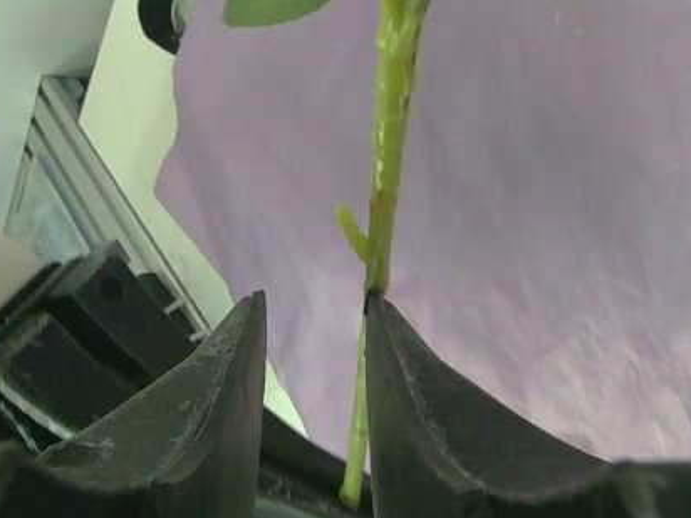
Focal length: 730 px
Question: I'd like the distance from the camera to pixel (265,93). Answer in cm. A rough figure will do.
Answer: Somewhere near 36 cm.

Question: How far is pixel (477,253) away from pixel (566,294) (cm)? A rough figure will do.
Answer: Roughly 4 cm.

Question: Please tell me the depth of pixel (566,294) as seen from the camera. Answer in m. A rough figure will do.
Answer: Somewhere near 0.27 m.

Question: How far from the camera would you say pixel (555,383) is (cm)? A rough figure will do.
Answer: 28 cm or so.

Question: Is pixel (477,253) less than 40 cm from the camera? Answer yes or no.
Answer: yes

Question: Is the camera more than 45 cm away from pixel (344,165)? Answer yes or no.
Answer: no

